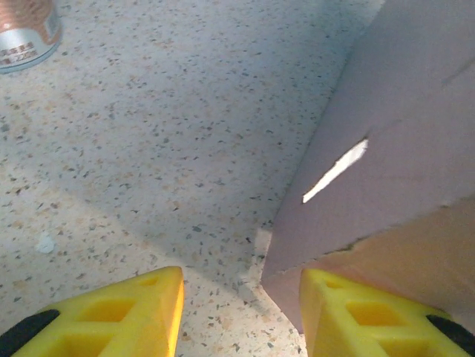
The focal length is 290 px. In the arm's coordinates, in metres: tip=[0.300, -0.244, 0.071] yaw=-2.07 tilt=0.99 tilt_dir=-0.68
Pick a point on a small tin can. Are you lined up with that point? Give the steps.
Small tin can: at (30, 24)
Going straight down, the gripper lands at: (210, 300)
Error right in the picture ≈ -0.114 m
Error up in the picture ≈ 0.136 m
Picture right, in the arm's axes = (cos(yaw), sin(yaw)) = (cos(-2.07), sin(-2.07)) = (-0.479, -0.878)
Picture up, in the arm's axes = (-sin(yaw), cos(yaw)) = (0.878, -0.479)
Move = error right × picture right + error up × picture up = -0.114 × (-0.479, -0.878) + 0.136 × (0.878, -0.479) = (0.174, 0.035) m
Target = tip + move = (0.300, -0.244) + (0.174, 0.035) = (0.474, -0.209) m
Distance to move = √(0.174² + 0.035²) = 0.177 m
Lined up (within 0.02 m)? 0.177 ≥ 0.02, so no
